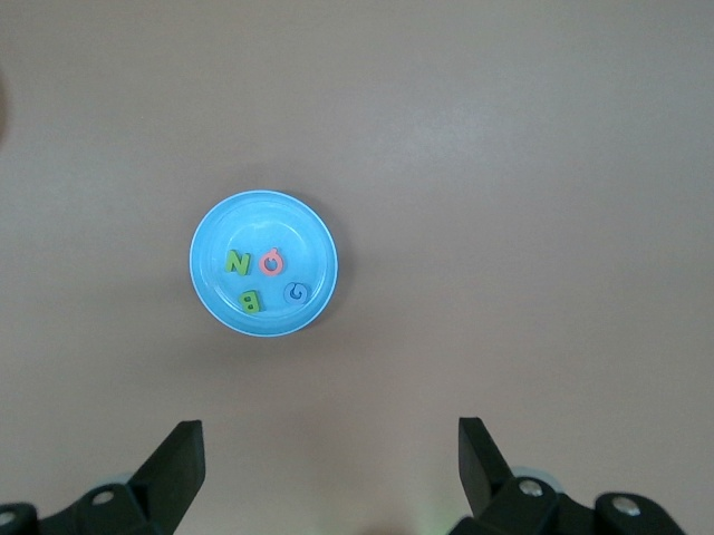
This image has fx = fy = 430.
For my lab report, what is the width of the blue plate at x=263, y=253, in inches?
About 8 inches, judging by the image.
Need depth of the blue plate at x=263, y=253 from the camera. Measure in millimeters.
591 millimeters, roughly.
